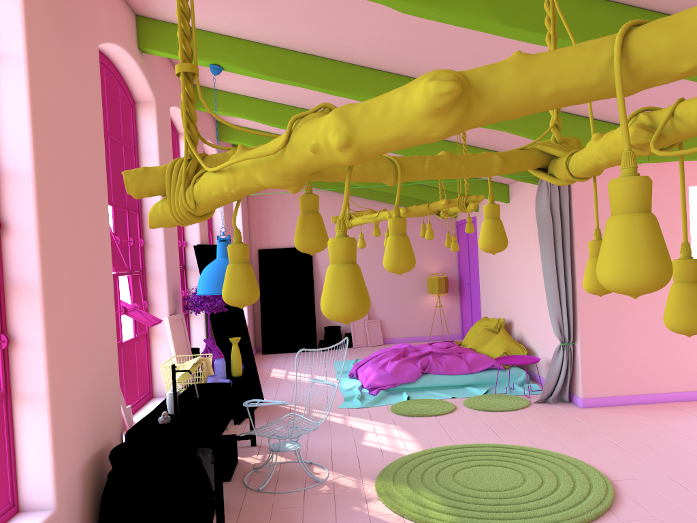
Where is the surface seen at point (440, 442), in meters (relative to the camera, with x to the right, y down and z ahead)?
(0.94, 1.78, 6.19)

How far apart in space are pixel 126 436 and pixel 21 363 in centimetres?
127

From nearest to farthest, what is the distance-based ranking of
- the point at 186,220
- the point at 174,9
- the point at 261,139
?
the point at 186,220 → the point at 174,9 → the point at 261,139

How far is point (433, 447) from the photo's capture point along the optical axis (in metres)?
6.03

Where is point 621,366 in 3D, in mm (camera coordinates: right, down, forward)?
(3251, 1171, 7198)

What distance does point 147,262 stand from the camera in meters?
5.75

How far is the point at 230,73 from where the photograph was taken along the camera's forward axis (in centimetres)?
643

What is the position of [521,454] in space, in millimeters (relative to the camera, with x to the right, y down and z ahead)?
(1598, 1716, 5569)

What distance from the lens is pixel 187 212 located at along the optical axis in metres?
1.70

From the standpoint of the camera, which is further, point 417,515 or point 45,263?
point 417,515

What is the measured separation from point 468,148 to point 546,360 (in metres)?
3.13

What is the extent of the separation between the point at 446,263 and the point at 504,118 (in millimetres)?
12329

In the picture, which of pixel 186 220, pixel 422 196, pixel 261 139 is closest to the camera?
pixel 186 220

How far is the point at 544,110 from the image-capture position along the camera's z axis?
958 millimetres

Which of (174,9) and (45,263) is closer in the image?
(45,263)

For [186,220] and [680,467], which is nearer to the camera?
[186,220]

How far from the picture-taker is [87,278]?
3782 millimetres

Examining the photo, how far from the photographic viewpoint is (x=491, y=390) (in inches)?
327

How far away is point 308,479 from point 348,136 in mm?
4797

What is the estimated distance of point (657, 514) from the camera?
431 centimetres

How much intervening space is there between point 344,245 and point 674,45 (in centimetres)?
64

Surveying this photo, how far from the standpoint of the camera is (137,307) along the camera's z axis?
5.35 m

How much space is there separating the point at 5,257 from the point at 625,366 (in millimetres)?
6625
